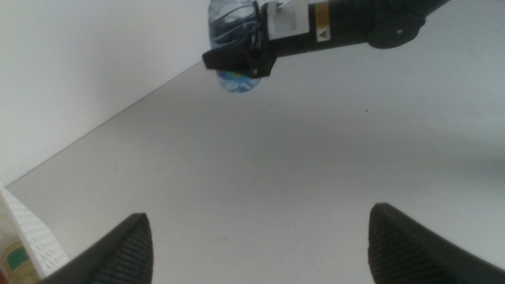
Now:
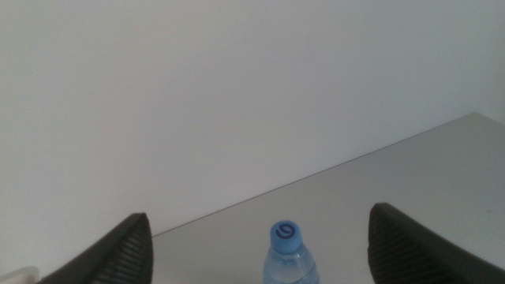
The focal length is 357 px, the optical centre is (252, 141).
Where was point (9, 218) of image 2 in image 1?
out of view
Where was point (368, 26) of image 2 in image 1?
out of view
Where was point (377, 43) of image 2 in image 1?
out of view
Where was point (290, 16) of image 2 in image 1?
out of view
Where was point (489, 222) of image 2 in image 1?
[372, 52]
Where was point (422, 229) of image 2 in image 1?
on the gripper
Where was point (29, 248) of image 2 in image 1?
out of view
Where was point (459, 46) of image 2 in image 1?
out of view
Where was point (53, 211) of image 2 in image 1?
out of view
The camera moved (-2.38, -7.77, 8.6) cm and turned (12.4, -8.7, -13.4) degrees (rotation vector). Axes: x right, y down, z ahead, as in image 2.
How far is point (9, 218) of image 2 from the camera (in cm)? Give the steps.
Match in image 1: out of view, so can't triangulate
Depth ~ 48.5 cm
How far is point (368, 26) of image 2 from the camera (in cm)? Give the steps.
Match in image 1: out of view, so can't triangulate
Depth ~ 57.2 cm
